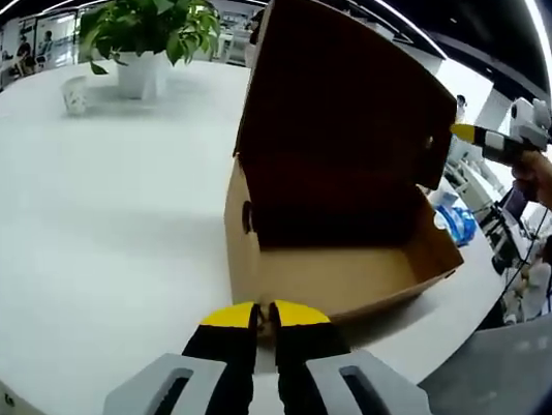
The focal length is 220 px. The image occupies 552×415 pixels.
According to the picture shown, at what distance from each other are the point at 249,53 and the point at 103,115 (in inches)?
102.46

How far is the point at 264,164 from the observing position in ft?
0.70

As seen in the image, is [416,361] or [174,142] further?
[174,142]

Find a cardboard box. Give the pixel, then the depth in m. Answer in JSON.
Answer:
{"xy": [340, 229], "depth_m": 0.286}

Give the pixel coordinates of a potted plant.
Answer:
(145, 26)

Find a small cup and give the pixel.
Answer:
(74, 94)

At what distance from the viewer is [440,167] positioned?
261 mm

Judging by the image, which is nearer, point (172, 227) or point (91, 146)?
point (172, 227)

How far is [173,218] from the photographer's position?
23.4 cm

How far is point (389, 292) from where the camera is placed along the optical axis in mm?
245

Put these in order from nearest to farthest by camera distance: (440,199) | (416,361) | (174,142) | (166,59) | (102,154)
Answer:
(416,361), (102,154), (174,142), (166,59), (440,199)

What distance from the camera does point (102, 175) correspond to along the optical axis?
23.6 cm

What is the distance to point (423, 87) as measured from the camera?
0.672 ft

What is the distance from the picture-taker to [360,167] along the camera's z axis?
0.25 meters

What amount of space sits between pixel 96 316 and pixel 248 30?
10.052 ft

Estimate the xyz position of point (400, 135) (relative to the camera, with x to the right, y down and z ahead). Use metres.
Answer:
(0.164, -0.094, 0.242)

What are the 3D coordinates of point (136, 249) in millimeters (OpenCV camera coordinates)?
(-145, 45, 192)

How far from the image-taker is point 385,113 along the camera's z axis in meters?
0.22

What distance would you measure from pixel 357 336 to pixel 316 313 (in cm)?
16.1

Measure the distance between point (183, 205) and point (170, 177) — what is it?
56 mm
